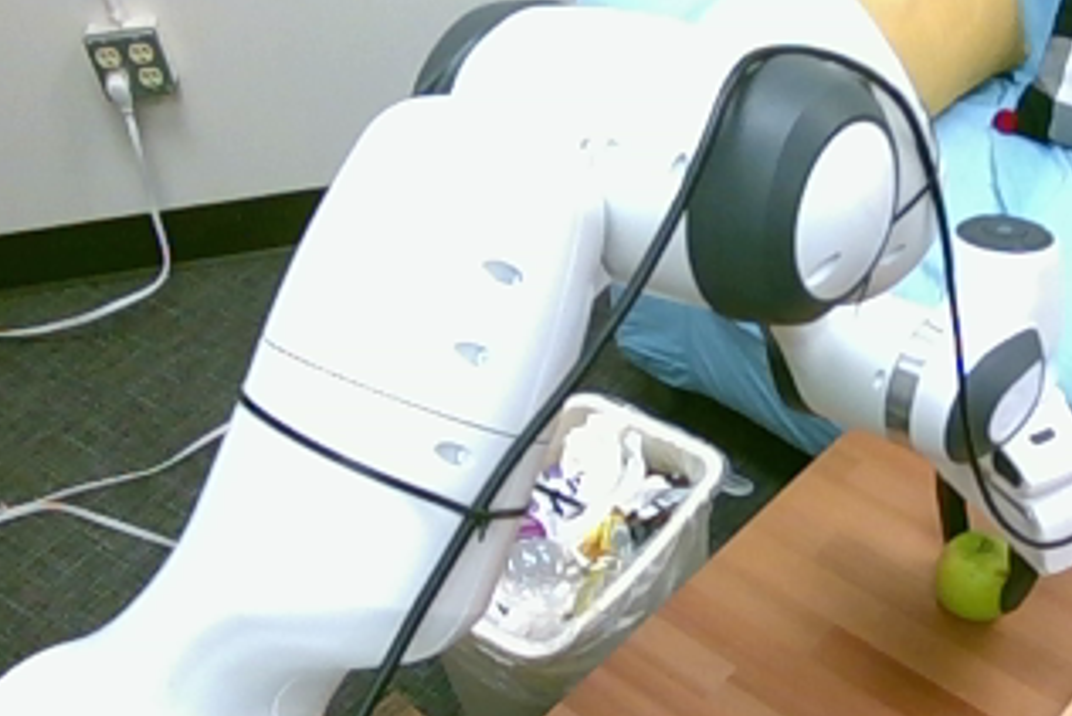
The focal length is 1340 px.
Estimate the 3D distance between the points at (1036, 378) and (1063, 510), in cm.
12.6
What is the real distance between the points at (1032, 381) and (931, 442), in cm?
7.9
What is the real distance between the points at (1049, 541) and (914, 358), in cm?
19.8
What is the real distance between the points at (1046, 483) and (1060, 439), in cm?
3.6
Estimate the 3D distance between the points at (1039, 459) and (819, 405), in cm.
16.8
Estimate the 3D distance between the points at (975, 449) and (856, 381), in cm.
9.1
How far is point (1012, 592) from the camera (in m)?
1.089
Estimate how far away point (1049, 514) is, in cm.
97.4
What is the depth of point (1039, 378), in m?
0.903
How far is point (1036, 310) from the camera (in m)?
0.911
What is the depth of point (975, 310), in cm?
88.2
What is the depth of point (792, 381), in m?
0.923
